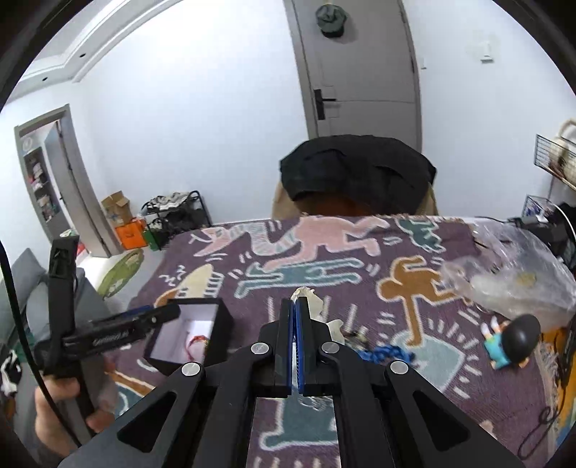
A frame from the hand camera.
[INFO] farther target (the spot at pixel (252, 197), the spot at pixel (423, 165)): the spot at pixel (252, 197)
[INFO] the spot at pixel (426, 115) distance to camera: 1.2 metres
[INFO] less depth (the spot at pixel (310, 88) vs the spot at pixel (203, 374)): the spot at pixel (203, 374)
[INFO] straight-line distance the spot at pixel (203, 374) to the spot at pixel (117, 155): 2.6 metres
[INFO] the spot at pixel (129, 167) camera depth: 1.7 metres
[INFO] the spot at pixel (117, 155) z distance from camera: 1.6 metres
